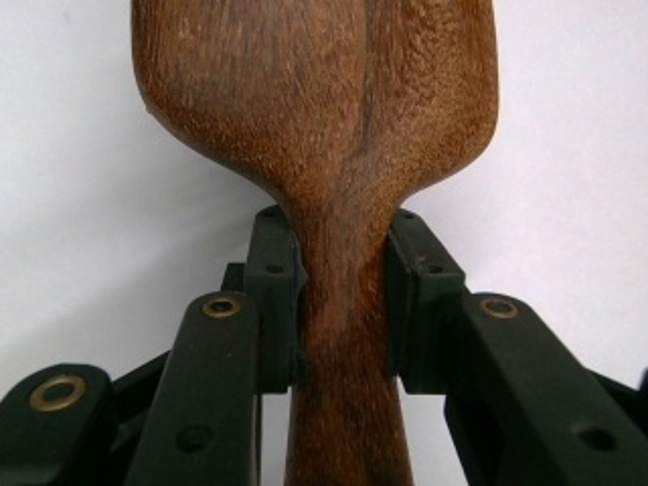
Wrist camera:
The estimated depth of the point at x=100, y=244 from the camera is 13 cm.
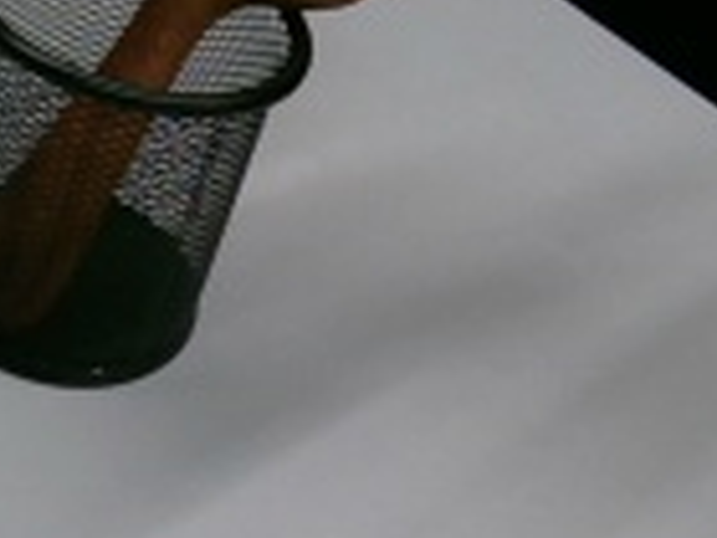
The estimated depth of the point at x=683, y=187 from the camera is 52 cm.
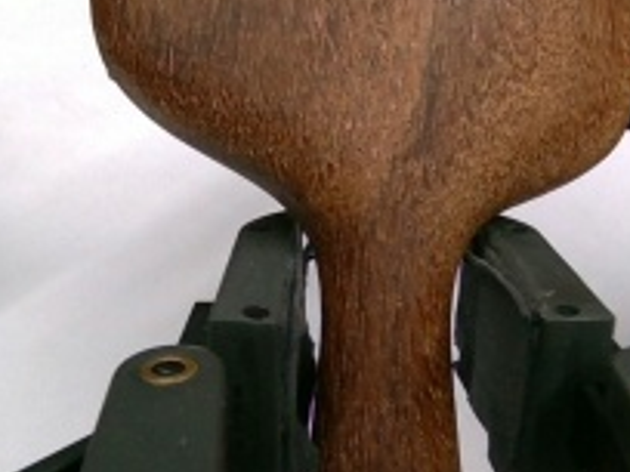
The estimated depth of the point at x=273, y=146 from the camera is 9 cm.
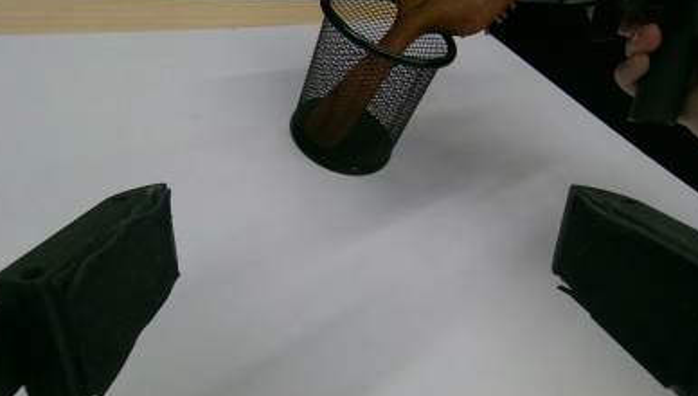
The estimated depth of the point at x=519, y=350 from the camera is 24 cm.
